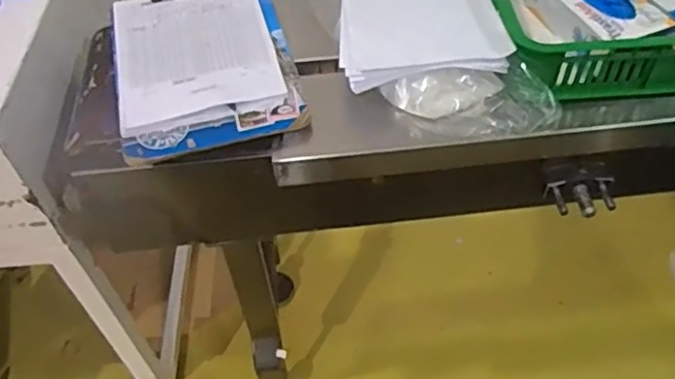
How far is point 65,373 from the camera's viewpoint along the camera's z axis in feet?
5.159

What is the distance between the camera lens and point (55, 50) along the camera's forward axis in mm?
933

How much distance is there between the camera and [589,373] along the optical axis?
5.027 feet

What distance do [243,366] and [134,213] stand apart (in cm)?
69.8

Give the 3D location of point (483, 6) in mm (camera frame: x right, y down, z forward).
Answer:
(209, -261, 887)

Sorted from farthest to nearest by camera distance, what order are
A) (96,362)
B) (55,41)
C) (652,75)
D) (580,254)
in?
(580,254) → (96,362) → (55,41) → (652,75)

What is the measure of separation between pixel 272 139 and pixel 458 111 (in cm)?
24.7

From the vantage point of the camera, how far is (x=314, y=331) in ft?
5.274

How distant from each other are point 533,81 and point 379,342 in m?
0.974

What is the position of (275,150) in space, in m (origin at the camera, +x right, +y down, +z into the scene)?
(-0.080, -0.050, 0.813)

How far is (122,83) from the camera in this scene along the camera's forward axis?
86.3cm

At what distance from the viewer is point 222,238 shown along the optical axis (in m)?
1.016

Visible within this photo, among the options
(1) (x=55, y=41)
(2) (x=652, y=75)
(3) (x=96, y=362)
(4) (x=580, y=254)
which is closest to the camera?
(2) (x=652, y=75)

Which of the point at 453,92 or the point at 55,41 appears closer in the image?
the point at 453,92

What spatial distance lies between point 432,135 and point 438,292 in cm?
94.7

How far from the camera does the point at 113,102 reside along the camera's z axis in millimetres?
846

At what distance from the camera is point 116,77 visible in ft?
2.882

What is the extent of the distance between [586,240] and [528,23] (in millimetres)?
1000

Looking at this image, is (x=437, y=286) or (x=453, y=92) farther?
(x=437, y=286)

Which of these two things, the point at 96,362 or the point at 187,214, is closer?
the point at 187,214

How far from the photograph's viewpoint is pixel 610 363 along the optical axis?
1541 millimetres

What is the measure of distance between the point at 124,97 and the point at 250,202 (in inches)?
9.80

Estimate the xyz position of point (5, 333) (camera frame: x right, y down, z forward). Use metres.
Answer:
(-0.848, 0.369, 1.647)
